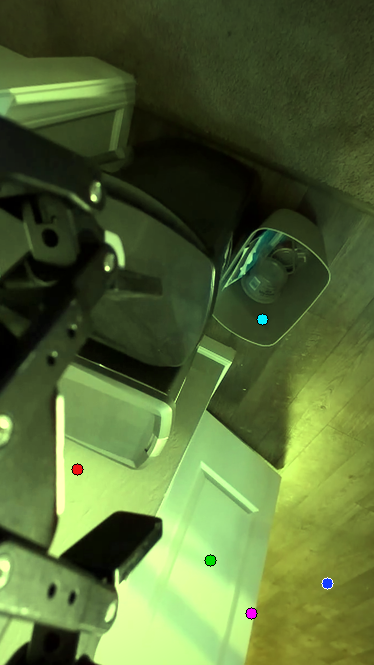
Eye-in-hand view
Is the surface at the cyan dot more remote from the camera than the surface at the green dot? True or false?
False
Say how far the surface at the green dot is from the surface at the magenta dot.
19.3 cm
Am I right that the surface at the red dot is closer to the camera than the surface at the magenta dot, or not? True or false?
True
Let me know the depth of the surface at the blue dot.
195.0 cm
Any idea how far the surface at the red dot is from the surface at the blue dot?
166.6 cm
